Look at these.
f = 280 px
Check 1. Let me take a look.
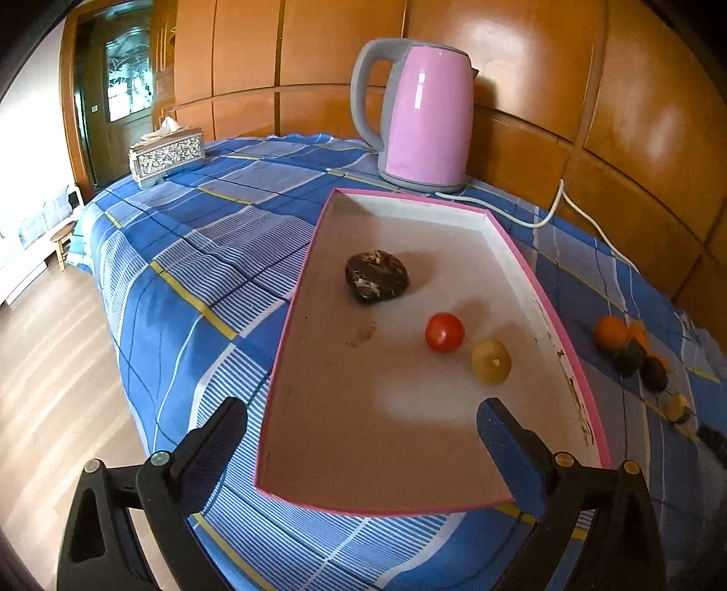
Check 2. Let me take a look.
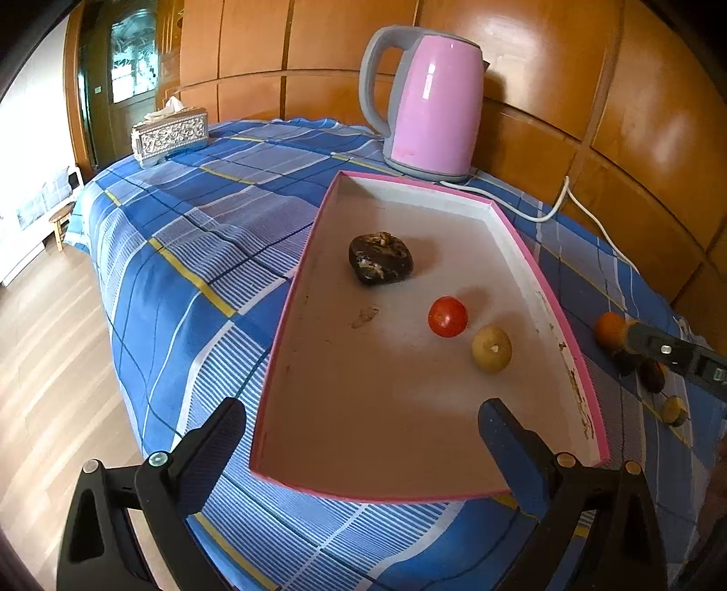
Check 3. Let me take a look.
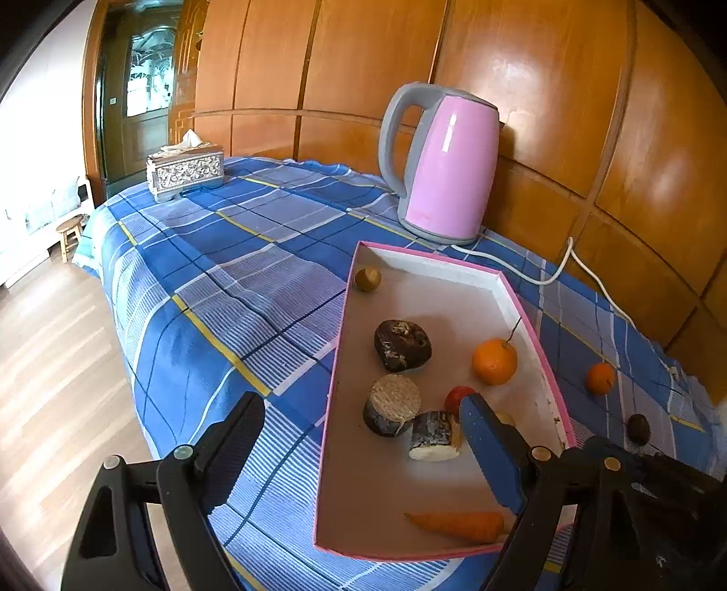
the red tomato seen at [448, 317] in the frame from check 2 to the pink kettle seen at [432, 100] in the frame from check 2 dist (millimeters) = 328
